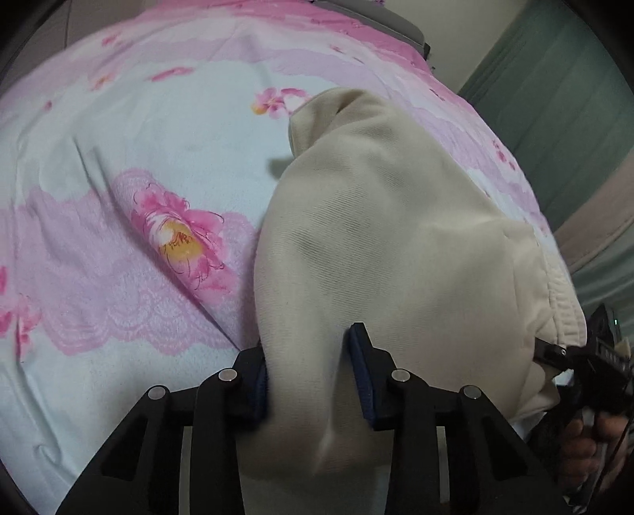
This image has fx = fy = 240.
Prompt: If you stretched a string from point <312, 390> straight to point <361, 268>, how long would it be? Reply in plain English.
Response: Roughly 6.5 cm.

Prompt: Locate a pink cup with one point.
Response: I can't tell, because I don't see any pink cup.

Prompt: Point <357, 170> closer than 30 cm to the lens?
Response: Yes.

